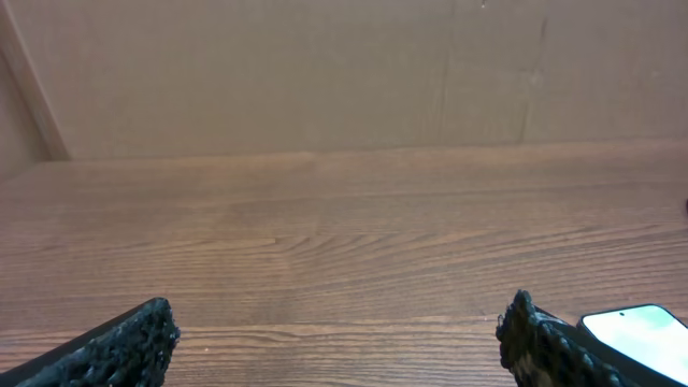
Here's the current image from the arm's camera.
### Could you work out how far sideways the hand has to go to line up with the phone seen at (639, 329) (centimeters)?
23.1 cm right

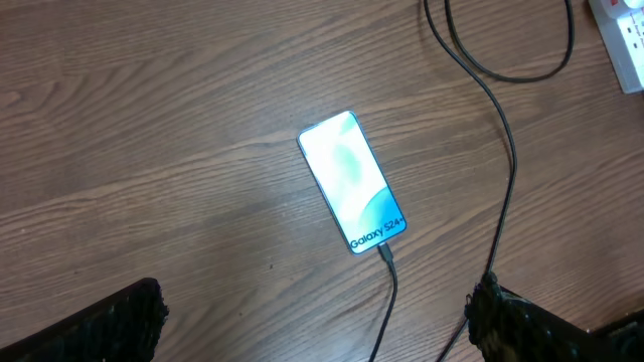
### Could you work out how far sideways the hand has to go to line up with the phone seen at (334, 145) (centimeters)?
1.4 cm right

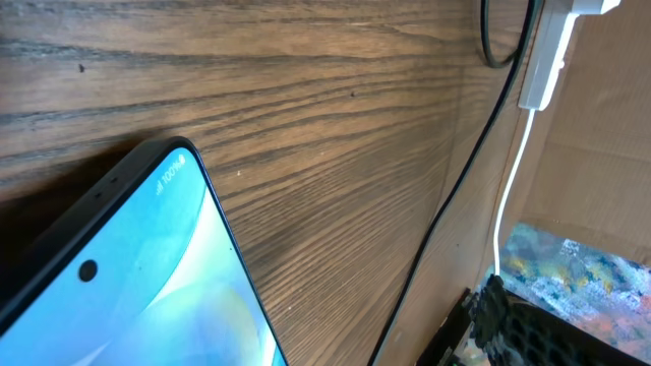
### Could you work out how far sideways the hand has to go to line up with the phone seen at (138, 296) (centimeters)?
3.9 cm left

